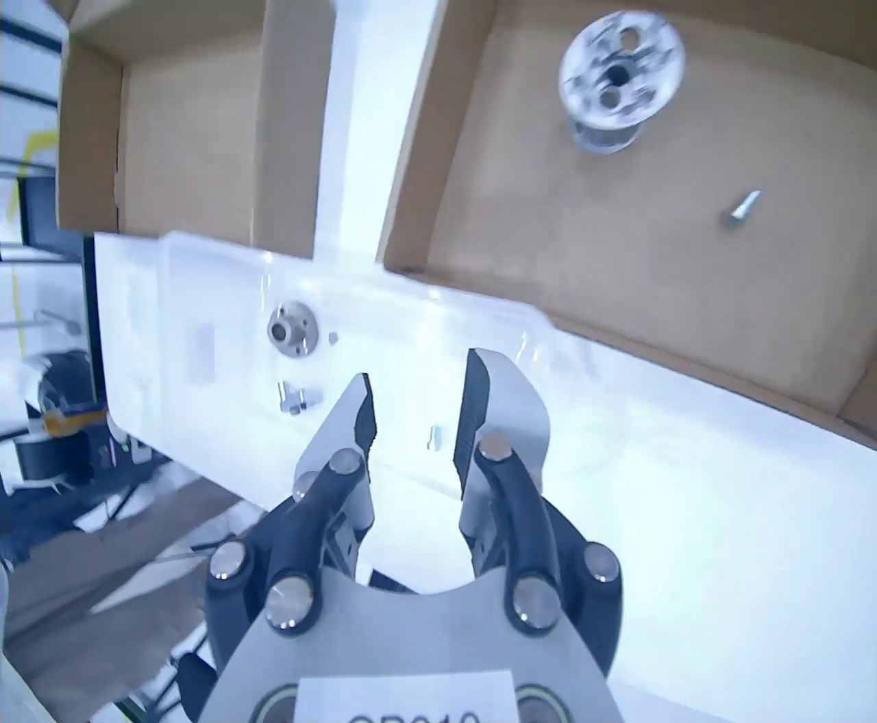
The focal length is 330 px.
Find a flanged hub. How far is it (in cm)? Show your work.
Location: (293, 331)
Endpoints: (270, 317), (317, 341)
Span in the image = √((317 - 270)² + (341 - 317)²) = 53 px
Physical span ≈ 5.0 cm
Depth = focal length × physical span / span in the image = 330 × 5.0 / 53 = 31.1 cm
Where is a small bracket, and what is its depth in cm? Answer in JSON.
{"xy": [299, 398], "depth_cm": 34.0}
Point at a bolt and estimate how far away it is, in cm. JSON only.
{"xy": [743, 204], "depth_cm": 19.1}
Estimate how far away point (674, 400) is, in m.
0.233
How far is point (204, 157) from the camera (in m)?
0.341
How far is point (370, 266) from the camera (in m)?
0.296
